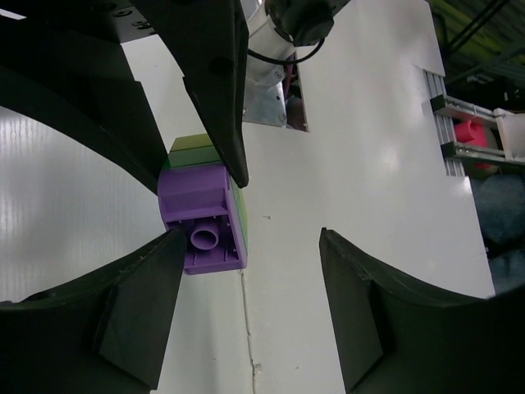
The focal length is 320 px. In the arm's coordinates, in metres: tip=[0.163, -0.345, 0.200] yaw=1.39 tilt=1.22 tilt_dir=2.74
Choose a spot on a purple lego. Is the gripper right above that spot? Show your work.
Purple lego: pixel (195, 194)
Going straight down, the gripper lands at: (238, 241)
Gap right in the image ≈ -0.027 m
Gap up in the image ≈ 0.018 m
Image right, in the arm's axes = (cos(yaw), sin(yaw)) = (cos(1.39), sin(1.39)) = (0.180, 0.984)
Image up, in the arm's axes = (-sin(yaw), cos(yaw)) = (-0.984, 0.180)
Move = gap right * image right + gap up * image up = -0.027 * (0.180, 0.984) + 0.018 * (-0.984, 0.180) = (-0.023, -0.023) m
Goal = tip + move = (0.163, -0.345) + (-0.023, -0.023) = (0.140, -0.368) m
Distance to move = sqrt((-0.023)^2 + (-0.023)^2) = 0.033 m
Lined up (within 0.02 m)? 0.033 >= 0.02, so no
